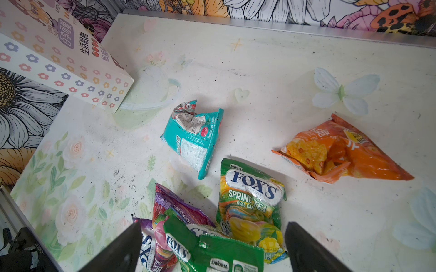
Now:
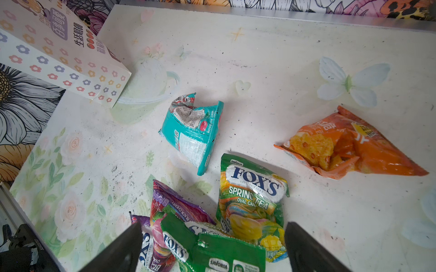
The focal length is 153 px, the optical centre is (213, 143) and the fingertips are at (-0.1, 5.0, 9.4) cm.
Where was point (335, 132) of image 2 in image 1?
[328, 139]
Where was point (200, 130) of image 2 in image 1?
[201, 135]
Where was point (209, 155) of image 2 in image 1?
[210, 159]
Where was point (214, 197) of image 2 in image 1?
[214, 201]
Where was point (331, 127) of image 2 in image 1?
[325, 134]
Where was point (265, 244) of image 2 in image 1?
[263, 246]
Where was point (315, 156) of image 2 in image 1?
[310, 162]
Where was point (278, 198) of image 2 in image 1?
[276, 201]
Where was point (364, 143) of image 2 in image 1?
[355, 149]
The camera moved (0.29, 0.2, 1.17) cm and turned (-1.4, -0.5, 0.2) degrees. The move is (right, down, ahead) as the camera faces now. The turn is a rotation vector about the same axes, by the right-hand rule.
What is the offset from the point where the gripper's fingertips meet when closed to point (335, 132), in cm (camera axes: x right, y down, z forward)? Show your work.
In image 1: (328, 139)
Lens distortion: small
Corrected for the turn = (328, 139) rotated by (1.4, 0.5, -0.2) degrees = (330, 135)
Disparity in x = 330 − 335 = -5 px, too small to triangulate
Depth ≈ 18.8 cm
Right of the camera = (x − centre x) × depth ÷ focal length = (335 − 213) × 18.8 ÷ 153 = 15.0 cm
Down from the camera = (y − centre y) × depth ÷ focal length = (132 − 143) × 18.8 ÷ 153 = -1.4 cm
Offset = (right, down, depth) − fingertips = (15.0, -1.4, 18.8) − (-0.1, 5.0, 9.4) = (15.1, -6.4, 9.4) cm
Is that point where the fingertips would close? no
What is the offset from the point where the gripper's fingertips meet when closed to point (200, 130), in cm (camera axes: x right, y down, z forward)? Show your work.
In image 1: (201, 135)
Lens distortion: small
Corrected for the turn = (201, 135) rotated by (1.4, 0.5, -0.2) degrees = (202, 131)
Disparity in x = 202 − 200 = 2 px, too small to triangulate
Depth ≈ 27.1 cm
Right of the camera = (x − centre x) × depth ÷ focal length = (200 − 213) × 27.1 ÷ 153 = -2.3 cm
Down from the camera = (y − centre y) × depth ÷ focal length = (130 − 143) × 27.1 ÷ 153 = -2.3 cm
Offset = (right, down, depth) − fingertips = (-2.3, -2.3, 27.1) − (-0.1, 5.0, 9.4) = (-2.2, -7.3, 17.7) cm
Is that point where the fingertips would close? no
